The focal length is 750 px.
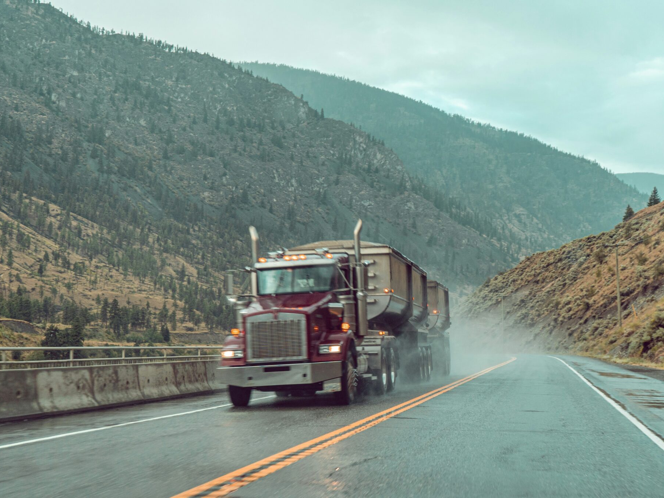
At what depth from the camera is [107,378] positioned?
15.7 m

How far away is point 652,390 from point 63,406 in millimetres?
13448

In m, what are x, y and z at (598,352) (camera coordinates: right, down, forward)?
(19.02, 7.37, 53.99)

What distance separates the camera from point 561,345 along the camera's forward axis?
67780 mm

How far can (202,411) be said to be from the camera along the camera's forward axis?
46.4 ft

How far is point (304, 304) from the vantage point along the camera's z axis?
15238mm

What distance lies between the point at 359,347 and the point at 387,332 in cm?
317

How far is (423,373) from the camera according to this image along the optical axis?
976 inches

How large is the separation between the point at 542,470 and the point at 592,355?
49262 millimetres

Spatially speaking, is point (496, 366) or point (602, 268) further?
point (602, 268)

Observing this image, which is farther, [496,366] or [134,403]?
[496,366]

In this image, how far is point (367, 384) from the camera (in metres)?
17.6

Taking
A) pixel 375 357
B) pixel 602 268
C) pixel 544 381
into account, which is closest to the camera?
pixel 375 357

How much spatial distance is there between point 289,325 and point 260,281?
6.59 ft

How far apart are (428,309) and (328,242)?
333 inches

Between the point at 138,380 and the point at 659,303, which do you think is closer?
the point at 138,380

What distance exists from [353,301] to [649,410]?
6.14 metres

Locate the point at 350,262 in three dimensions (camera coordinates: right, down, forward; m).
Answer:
(0.43, 0.31, 17.35)

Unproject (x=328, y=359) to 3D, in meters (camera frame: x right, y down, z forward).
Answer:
(-0.08, 2.15, 14.70)

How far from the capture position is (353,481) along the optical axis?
666 centimetres

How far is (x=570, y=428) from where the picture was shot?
35.1ft

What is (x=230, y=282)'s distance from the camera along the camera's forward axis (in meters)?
15.5

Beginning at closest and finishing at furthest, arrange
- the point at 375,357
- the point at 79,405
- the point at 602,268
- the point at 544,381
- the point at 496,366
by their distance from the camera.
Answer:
the point at 79,405 < the point at 375,357 < the point at 544,381 < the point at 496,366 < the point at 602,268
